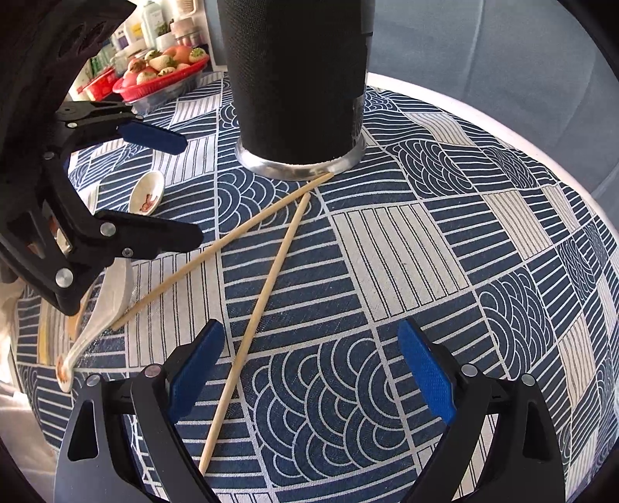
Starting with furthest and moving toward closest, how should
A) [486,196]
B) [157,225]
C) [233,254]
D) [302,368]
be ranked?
[486,196] > [233,254] > [302,368] > [157,225]

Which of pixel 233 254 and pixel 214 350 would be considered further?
pixel 233 254

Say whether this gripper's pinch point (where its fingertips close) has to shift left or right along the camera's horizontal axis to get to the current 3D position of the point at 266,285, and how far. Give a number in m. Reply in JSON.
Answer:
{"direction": "left", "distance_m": 0.024}

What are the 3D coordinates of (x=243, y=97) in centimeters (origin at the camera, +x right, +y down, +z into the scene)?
(-4.4, -11.0, 13.2)

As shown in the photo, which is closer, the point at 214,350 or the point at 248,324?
the point at 214,350

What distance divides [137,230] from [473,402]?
137 millimetres

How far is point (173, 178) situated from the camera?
7.17 inches

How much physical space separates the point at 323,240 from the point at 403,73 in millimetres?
373

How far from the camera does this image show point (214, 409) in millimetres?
96

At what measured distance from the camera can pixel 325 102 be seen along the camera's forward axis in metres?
0.128

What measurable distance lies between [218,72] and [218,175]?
0.379 m

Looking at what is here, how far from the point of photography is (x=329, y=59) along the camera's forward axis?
0.101 meters

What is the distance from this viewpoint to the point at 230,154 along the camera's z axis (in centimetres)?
19.5

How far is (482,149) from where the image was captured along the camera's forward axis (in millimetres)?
212

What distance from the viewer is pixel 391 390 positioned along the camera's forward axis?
10.1 centimetres

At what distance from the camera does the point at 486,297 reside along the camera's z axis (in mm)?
123

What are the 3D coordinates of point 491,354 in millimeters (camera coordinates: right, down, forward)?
(111, 59, 104)

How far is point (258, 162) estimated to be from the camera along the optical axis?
0.574 ft

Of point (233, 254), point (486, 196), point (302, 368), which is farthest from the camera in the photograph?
point (486, 196)

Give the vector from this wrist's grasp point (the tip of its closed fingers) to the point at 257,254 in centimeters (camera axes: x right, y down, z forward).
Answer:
(-3.2, -3.9, 1.2)

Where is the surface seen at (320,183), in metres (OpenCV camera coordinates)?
(0.009, -0.054, 0.168)

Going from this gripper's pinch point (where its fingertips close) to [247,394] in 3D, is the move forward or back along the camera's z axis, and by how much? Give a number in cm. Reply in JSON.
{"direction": "back", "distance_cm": 2.8}

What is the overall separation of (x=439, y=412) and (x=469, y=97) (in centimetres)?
43.6

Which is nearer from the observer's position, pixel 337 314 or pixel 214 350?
pixel 214 350

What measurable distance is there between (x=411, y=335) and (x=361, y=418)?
4.8 cm

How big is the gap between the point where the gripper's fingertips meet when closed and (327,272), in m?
0.030

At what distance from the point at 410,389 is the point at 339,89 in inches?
7.00
